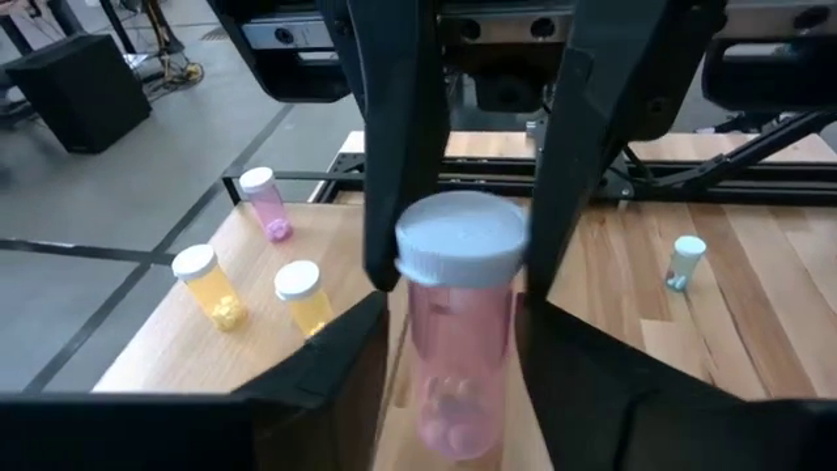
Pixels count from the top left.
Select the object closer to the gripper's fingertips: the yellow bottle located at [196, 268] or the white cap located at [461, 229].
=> the white cap
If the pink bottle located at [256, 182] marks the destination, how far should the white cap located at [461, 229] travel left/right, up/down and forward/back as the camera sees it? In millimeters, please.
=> 138 millimeters left; 42 millimeters up; 232 millimeters forward
